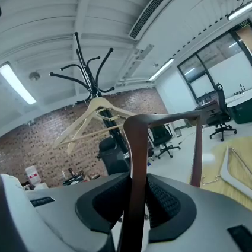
distance camera to the spot at <56, 82> (feet):
11
the spot at <152, 62> behind the stand at <85, 66> (depth) (feet):
13
measured depth of the spot at <118, 63> (feet):
13
the spot at <66, 156> camera depth (feet):
12
camera range to the spot at <91, 144> (feet):
14
Euclidean distance the spot at <118, 63> to the stand at <85, 66> (feet):
13
the spot at <136, 101> or the spot at <160, 92> in front:
spot at <136, 101>
spatial distance the spot at <56, 82> to the spot at <152, 62> (feet):
18
